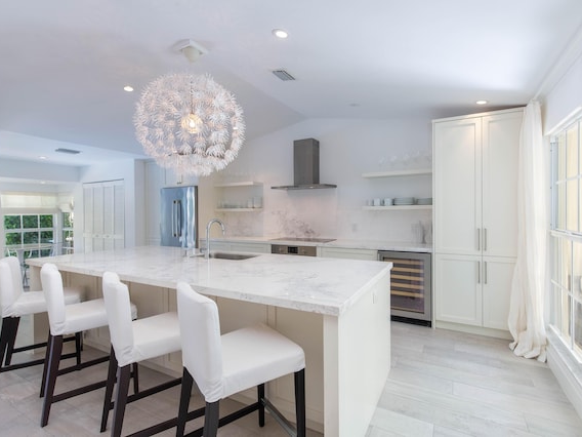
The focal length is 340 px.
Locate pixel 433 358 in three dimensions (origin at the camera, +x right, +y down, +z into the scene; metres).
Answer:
(1.27, 1.25, 3.01)

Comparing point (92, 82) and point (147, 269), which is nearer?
point (147, 269)

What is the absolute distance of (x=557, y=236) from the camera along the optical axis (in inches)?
112

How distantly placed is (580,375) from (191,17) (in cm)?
351

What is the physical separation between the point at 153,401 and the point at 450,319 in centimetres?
302

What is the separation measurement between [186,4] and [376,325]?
95.5 inches

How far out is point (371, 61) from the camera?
2.64m

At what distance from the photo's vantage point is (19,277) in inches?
104

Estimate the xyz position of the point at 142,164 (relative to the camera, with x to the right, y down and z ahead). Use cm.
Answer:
(-301, -109, 681)

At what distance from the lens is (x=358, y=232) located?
482cm

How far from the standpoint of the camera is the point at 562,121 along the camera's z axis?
2.55 m

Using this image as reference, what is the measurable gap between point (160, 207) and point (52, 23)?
4.34 meters

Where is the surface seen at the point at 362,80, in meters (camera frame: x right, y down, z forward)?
(0.66, -1.27, 3.12)

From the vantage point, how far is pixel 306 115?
4.76 m

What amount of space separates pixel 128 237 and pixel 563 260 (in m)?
6.84

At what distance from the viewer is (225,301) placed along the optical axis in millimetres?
2377

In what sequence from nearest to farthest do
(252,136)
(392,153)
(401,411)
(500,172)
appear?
1. (401,411)
2. (500,172)
3. (392,153)
4. (252,136)

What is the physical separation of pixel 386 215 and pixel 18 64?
4.18 m

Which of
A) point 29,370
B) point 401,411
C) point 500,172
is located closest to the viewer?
point 401,411

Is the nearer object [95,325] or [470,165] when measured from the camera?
[95,325]

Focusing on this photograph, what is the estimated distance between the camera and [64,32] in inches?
93.8

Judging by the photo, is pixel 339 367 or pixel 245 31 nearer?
pixel 339 367

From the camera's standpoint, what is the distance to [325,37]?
92.4 inches
